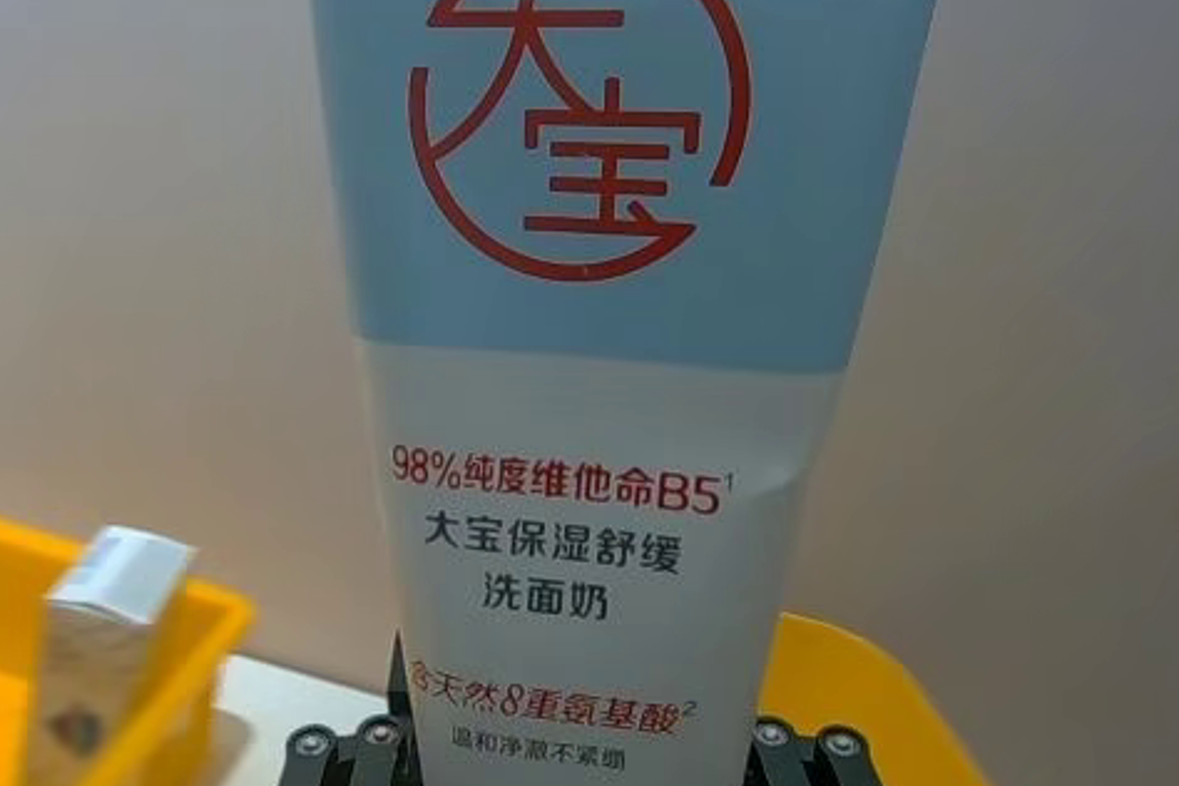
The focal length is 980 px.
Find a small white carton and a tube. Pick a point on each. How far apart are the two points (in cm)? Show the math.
Small white carton: pixel (110, 600), depth ≈ 33.3 cm
Tube: pixel (618, 90), depth ≈ 8.3 cm
Gap across the image ≈ 16.5 cm
Depth gap = 33.3 − 8.3 = 25.0 cm
Total distance = √(gap across the image² + depth gap²) = √(16.5² + 25.0²) = 30.0 cm
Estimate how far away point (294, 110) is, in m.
0.416
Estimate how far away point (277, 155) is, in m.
0.423
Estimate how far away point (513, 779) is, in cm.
13.1
